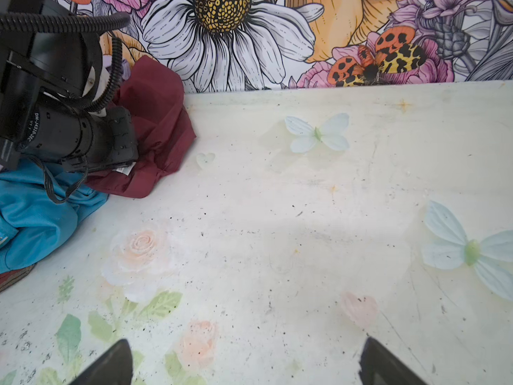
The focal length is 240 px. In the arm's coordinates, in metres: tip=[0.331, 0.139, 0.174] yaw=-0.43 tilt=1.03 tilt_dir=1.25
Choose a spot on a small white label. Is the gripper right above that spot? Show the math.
Small white label: pixel (123, 170)
Where the gripper would land: (272, 363)
Gap right in the image ≈ -0.201 m
Gap up in the image ≈ 0.229 m
Image right, in the arm's axes = (cos(yaw), sin(yaw)) = (cos(-0.43), sin(-0.43)) = (0.909, -0.417)
Image up, in the arm's axes = (-sin(yaw), cos(yaw)) = (0.417, 0.909)
Move = gap right · image right + gap up · image up = -0.201 · (0.909, -0.417) + 0.229 · (0.417, 0.909) = (-0.087, 0.292) m
Target = tip + move = (0.331, 0.139) + (-0.087, 0.292) = (0.244, 0.431) m
Distance to move = √((-0.087)² + 0.292²) = 0.305 m
Lined up (within 0.02 m)? 0.305 ≥ 0.02, so no
